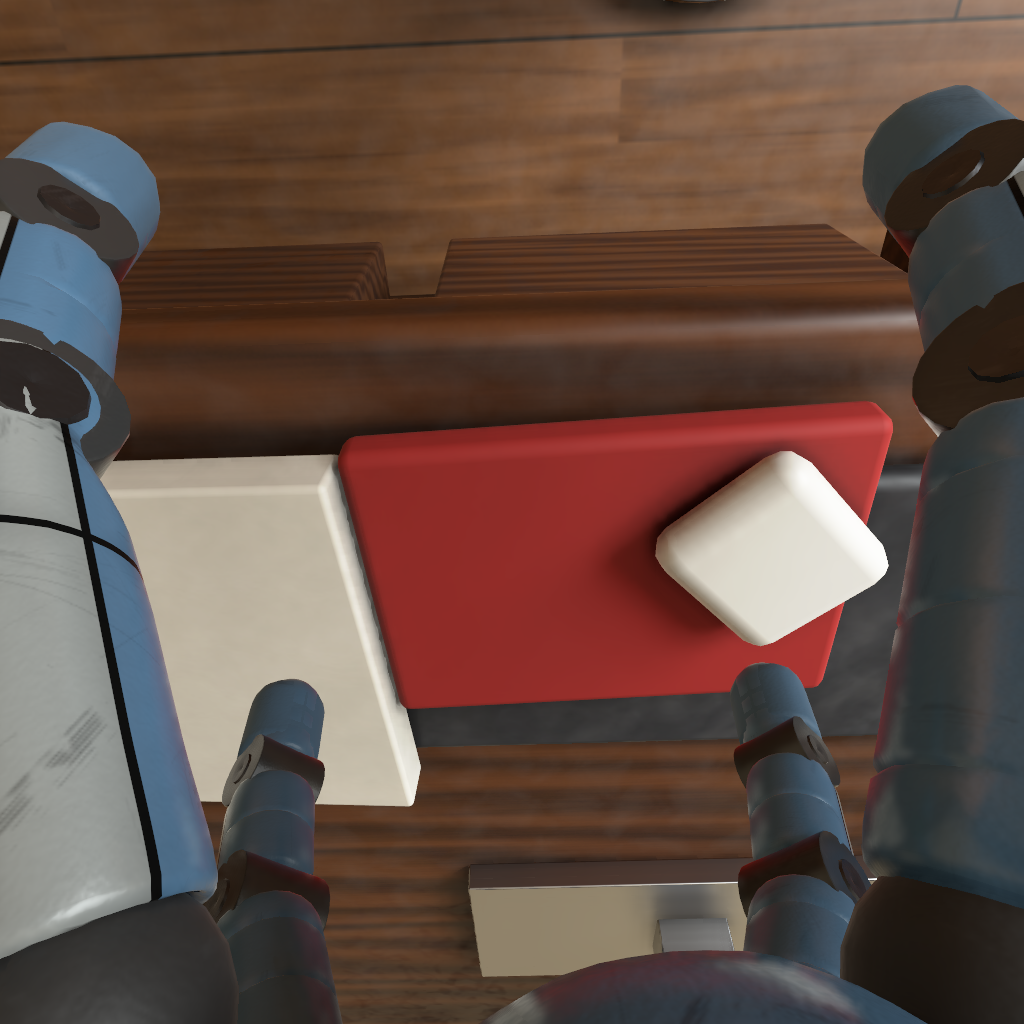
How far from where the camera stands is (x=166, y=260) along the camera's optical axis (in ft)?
2.70

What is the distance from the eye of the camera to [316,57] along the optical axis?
3.058 ft

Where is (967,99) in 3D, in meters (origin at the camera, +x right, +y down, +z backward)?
(0.059, -0.054, -0.089)

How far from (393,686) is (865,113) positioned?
104.4cm

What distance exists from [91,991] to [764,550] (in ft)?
1.09

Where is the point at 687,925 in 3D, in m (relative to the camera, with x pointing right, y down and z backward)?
(0.175, 0.412, -0.677)

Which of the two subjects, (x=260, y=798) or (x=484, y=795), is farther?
(x=484, y=795)

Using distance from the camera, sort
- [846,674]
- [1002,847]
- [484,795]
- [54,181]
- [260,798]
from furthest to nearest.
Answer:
[484,795]
[846,674]
[260,798]
[54,181]
[1002,847]

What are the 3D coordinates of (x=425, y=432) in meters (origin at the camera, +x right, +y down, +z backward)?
(-0.045, -0.042, -0.355)

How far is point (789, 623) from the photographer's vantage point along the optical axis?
0.37m

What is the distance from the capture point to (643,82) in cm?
95.1

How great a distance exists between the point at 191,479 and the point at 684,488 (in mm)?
254

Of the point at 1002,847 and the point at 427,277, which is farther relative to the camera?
the point at 427,277

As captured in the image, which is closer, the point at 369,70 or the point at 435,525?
the point at 435,525

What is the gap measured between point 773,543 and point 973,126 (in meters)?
0.27

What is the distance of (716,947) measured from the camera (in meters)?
0.66

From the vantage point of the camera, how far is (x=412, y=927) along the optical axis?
744mm

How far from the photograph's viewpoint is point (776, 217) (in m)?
1.05

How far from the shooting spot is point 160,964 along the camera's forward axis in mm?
42

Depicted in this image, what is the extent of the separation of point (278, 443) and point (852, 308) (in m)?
0.32

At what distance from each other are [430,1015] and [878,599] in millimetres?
829

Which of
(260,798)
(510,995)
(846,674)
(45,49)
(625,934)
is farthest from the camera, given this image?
(45,49)

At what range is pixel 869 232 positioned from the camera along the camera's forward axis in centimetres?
106.8
